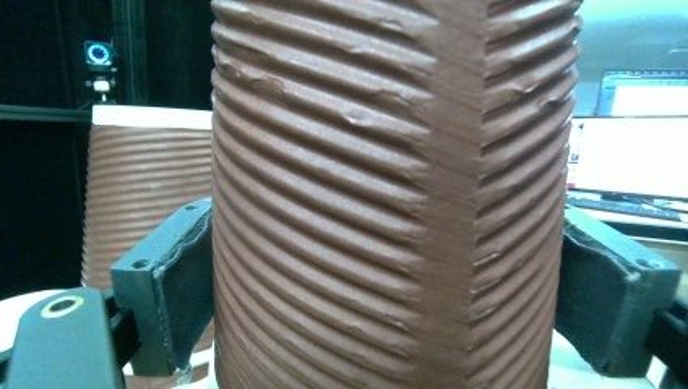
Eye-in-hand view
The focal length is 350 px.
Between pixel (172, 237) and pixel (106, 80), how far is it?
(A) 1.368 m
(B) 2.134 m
A
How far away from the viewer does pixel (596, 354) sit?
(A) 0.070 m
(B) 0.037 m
A
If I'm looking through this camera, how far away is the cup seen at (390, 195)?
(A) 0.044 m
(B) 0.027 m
A
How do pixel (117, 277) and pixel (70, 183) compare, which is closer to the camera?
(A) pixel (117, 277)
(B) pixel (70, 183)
A
